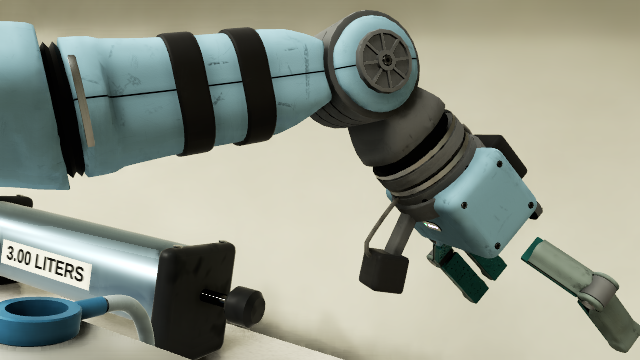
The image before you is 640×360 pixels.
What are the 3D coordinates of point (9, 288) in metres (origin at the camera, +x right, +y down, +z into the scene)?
(-0.460, 0.161, 0.761)

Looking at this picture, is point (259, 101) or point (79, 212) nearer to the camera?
point (259, 101)

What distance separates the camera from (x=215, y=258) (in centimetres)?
58.9

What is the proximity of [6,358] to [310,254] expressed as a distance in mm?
454

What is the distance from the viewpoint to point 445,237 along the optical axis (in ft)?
1.12

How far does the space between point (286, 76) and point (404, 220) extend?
0.12 metres

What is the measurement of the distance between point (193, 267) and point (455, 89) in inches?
14.80

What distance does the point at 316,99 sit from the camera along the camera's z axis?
0.899 feet

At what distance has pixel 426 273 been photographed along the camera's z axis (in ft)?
2.10

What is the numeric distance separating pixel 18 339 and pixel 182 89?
0.19 metres

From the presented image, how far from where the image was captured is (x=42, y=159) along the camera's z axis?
8.51 inches

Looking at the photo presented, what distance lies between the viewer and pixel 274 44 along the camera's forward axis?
0.871 feet

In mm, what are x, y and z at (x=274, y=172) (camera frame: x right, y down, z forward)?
(-66, -11, 739)

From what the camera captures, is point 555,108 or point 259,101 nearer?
point 259,101

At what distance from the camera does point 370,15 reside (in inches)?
11.29

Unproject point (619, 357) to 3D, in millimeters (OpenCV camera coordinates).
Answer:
(320, 189, 548)

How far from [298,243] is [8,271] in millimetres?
376

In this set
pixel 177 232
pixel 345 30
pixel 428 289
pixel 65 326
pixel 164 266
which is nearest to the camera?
pixel 345 30

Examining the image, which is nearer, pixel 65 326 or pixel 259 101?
pixel 259 101

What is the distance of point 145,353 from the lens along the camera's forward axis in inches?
12.51

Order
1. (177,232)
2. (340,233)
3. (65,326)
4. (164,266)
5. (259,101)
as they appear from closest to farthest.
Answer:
(259,101)
(65,326)
(164,266)
(340,233)
(177,232)

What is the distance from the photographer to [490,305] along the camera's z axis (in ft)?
1.99

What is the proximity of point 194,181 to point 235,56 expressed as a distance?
0.57 meters
